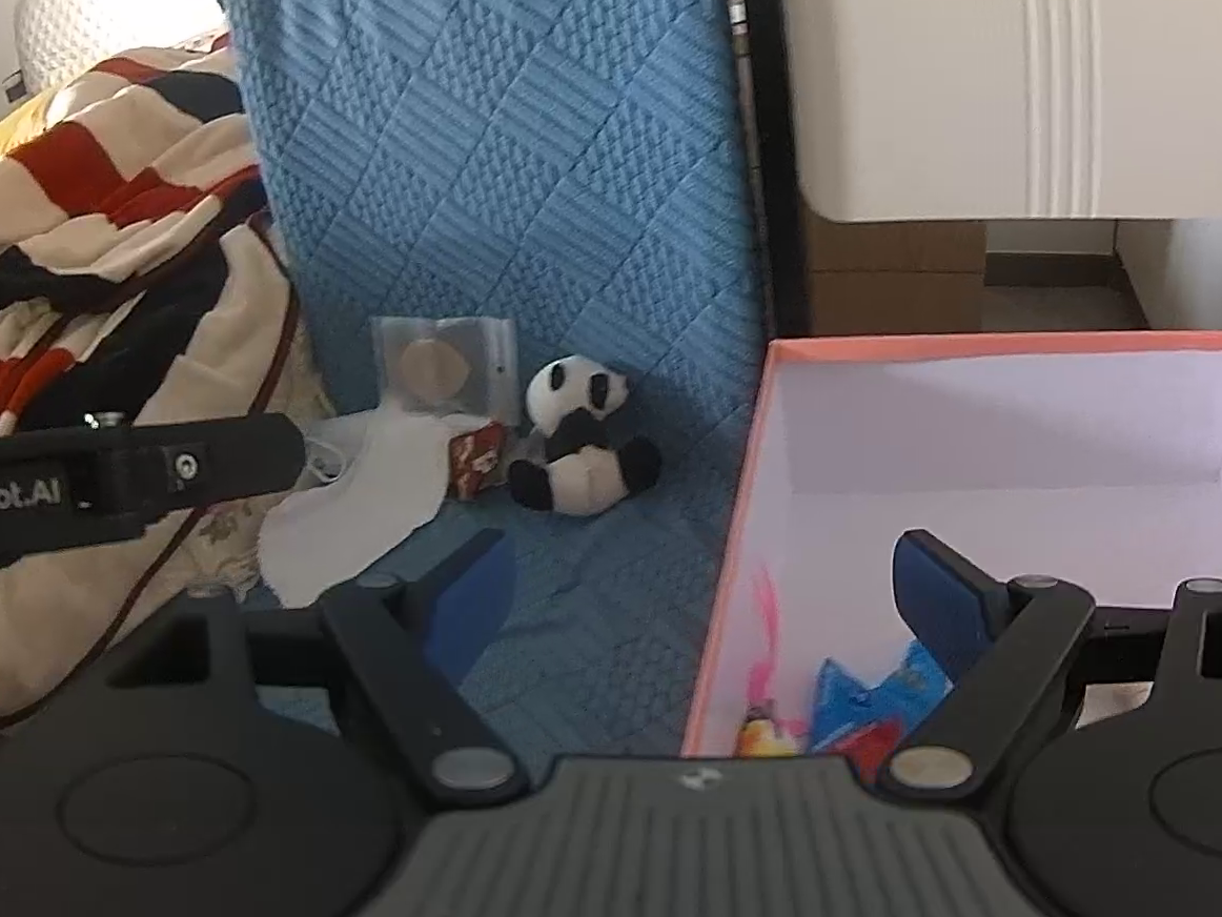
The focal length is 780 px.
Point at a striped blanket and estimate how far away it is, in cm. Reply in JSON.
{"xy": [104, 264], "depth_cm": 48.5}
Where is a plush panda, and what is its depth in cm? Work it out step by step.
Pixel: (584, 477)
Opposite edges: (574, 515), (608, 369)
Size in pixels = √((608 − 574)² + (515 − 369)²) = 150 px
Actual size ≈ 9.8 cm
Distance from the camera = focal length × actual size / size in pixels = 780 × 9.8 / 150 = 51.0 cm
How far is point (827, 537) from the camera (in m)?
0.466
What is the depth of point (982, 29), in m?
0.364
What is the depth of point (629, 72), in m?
0.410
